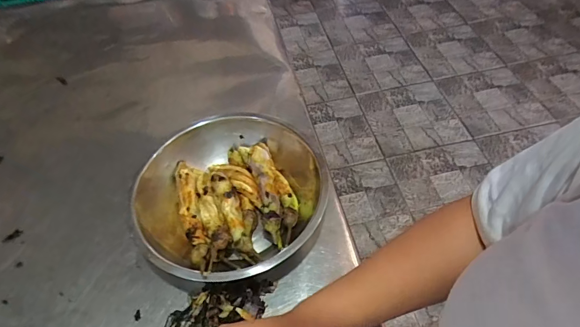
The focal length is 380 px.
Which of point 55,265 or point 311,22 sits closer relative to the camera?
point 55,265

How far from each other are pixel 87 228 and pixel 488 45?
7.452ft

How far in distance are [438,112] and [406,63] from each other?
15.97 inches

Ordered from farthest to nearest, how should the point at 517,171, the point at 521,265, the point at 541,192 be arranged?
the point at 517,171, the point at 541,192, the point at 521,265

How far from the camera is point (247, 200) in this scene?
52.5 centimetres

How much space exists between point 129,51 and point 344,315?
0.74 m

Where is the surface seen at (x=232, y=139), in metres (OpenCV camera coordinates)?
(-0.088, -0.037, 0.583)

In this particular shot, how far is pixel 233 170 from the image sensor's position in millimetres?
541

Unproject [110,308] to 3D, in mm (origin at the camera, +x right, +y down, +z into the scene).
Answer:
(-217, 175, 467)

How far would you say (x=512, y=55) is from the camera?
6.850 feet

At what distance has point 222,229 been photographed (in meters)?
0.47

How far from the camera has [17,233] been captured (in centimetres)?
55.2

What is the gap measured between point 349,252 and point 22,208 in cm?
49.6

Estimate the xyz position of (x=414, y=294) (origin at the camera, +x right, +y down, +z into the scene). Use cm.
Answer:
(11.2, 11.7, 33.6)

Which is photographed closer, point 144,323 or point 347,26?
point 144,323

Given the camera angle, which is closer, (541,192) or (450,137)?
(541,192)

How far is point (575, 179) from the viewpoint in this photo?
0.22 m

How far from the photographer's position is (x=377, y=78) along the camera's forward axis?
1969 mm

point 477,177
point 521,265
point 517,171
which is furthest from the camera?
point 477,177

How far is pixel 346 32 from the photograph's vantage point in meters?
2.27

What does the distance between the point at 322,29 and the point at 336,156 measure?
1.03 m

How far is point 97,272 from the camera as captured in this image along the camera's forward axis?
494 millimetres

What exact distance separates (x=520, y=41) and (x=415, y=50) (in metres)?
0.65
